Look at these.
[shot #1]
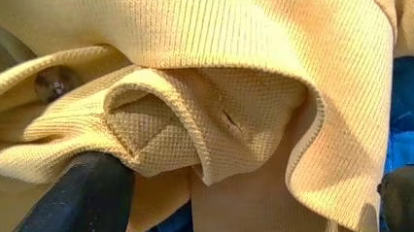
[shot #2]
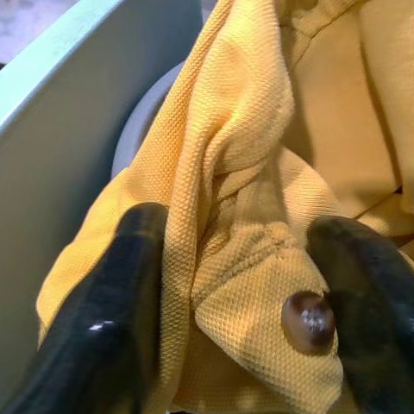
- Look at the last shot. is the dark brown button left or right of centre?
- right
